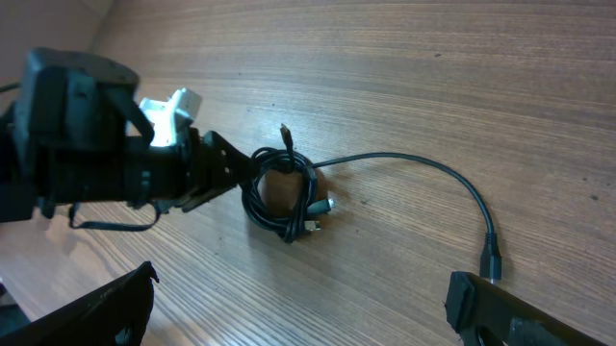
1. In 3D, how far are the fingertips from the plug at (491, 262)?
25.6 centimeters
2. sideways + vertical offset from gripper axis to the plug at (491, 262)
right 16.8 centimeters; down 12.0 centimeters
